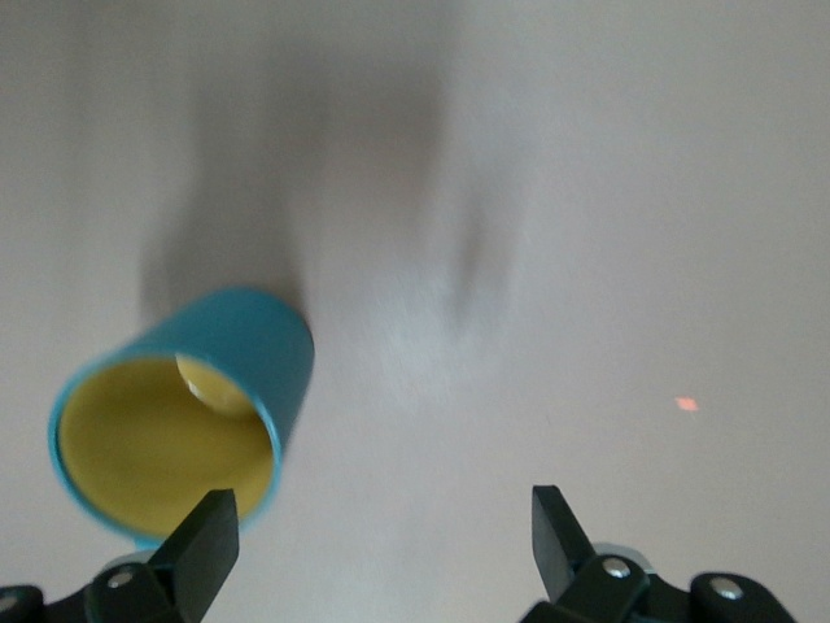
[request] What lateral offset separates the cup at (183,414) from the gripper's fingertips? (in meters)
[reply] Left 0.105 m
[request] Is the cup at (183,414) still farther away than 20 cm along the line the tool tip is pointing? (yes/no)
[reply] No
